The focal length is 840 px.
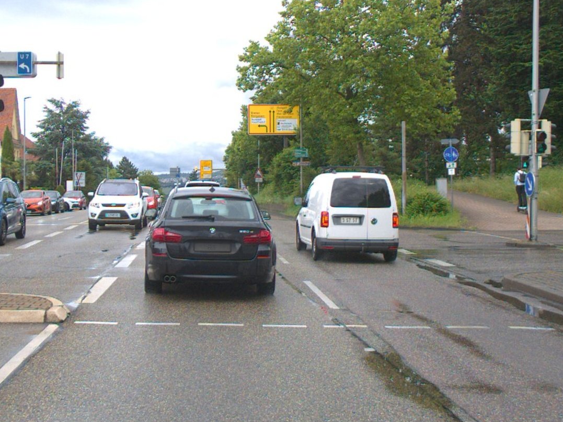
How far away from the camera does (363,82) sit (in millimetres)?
39636

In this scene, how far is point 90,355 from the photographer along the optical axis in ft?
24.3

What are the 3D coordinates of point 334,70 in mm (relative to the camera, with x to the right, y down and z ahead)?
(2749, -6955, 43759)

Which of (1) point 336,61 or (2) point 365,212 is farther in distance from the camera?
(1) point 336,61

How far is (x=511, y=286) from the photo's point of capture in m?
13.8

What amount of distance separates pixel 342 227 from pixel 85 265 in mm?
5055

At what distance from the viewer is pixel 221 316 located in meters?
9.89

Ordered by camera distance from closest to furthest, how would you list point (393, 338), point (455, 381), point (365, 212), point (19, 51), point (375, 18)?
point (455, 381), point (393, 338), point (365, 212), point (19, 51), point (375, 18)

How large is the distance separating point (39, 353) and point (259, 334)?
7.53ft

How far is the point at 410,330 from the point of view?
9292mm

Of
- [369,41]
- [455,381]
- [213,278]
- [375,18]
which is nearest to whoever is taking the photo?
[455,381]

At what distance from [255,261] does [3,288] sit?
392 cm

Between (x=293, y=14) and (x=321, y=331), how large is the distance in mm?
35098

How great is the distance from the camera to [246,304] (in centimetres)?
1088

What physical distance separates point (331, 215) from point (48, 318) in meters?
8.70

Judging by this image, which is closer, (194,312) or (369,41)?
(194,312)

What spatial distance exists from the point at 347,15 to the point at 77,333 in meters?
33.9

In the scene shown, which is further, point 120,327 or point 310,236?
point 310,236

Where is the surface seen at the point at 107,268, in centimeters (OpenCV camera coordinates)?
(-312, 99, 1503)

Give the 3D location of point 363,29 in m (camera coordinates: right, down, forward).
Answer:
(3.79, -8.04, 39.28)

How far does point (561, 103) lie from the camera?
1855 inches

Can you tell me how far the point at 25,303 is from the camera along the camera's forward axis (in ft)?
31.7

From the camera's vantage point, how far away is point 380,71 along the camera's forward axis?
41.0m
